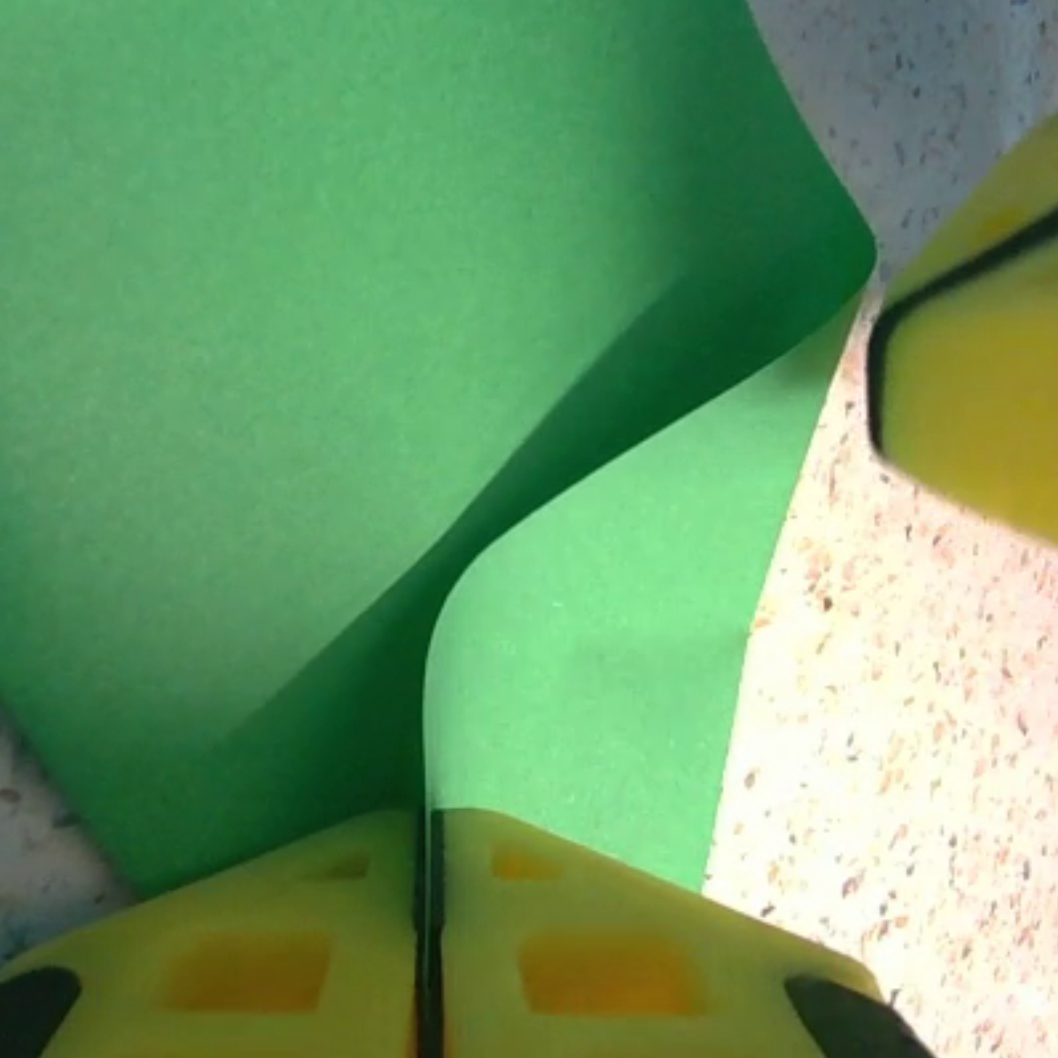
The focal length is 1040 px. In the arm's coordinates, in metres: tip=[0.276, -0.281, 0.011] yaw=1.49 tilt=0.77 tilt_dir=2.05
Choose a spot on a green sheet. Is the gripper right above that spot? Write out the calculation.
Green sheet: at (206, 229)
Spot straight below the gripper: (411, 853)
Error right in the image ≈ -0.020 m
Error up in the image ≈ 0.055 m
Image right, in the arm's axes = (cos(yaw), sin(yaw)) = (cos(1.49), sin(1.49)) = (0.081, 0.997)
Image up, in the arm's axes = (-sin(yaw), cos(yaw)) = (-0.997, 0.081)
Move = error right × image right + error up × image up = -0.020 × (0.081, 0.997) + 0.055 × (-0.997, 0.081) = (-0.056, -0.015) m
Target = tip + move = (0.276, -0.281) + (-0.056, -0.015) = (0.220, -0.296) m
Distance to move = √((-0.056)² + (-0.015)²) = 0.058 m
Lined up (within 0.02 m)? 0.058 ≥ 0.02, so no
